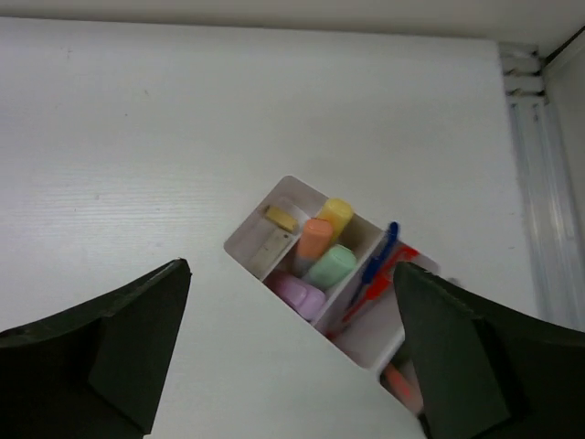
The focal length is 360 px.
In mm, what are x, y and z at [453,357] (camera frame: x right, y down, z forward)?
(43, 37, 94)

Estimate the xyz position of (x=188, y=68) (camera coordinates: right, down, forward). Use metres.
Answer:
(-0.118, -0.175, 0.419)

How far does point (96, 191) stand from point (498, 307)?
393 millimetres

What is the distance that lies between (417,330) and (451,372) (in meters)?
0.025

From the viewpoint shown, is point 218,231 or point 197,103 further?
point 197,103

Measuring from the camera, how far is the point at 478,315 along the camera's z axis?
0.279 ft

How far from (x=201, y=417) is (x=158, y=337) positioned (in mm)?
278

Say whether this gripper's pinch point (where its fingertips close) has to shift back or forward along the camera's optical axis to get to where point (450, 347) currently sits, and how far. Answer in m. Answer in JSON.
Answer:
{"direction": "back", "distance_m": 0.053}

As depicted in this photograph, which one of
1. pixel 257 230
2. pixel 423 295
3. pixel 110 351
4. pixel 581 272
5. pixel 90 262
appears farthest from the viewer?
pixel 581 272

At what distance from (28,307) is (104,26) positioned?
0.326m

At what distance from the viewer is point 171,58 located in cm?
41.9

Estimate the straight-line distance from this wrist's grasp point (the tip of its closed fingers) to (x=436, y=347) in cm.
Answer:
6.4

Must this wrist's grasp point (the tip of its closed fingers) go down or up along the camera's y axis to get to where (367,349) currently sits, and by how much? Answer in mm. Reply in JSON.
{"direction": "down", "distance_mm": 77}

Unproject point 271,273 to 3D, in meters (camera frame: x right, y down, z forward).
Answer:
(-0.014, 0.045, 0.297)

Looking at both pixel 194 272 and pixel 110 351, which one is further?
pixel 194 272

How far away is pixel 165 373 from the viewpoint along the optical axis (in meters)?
0.126

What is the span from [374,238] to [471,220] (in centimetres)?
18.6

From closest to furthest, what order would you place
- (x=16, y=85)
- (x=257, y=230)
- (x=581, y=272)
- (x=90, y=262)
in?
(x=257, y=230) → (x=90, y=262) → (x=16, y=85) → (x=581, y=272)

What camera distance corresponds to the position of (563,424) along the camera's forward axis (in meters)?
0.060

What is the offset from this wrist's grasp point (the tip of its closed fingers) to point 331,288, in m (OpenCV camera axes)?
(0.033, 0.034, 0.132)

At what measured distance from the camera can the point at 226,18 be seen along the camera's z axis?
43.0 centimetres

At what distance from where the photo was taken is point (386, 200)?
40.6 centimetres

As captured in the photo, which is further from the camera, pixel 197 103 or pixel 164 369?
pixel 197 103

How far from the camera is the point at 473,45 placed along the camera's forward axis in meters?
0.456

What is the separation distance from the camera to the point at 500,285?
1.299 ft

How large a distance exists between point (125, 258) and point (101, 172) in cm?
9.8

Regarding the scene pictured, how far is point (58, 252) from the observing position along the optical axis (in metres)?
0.366
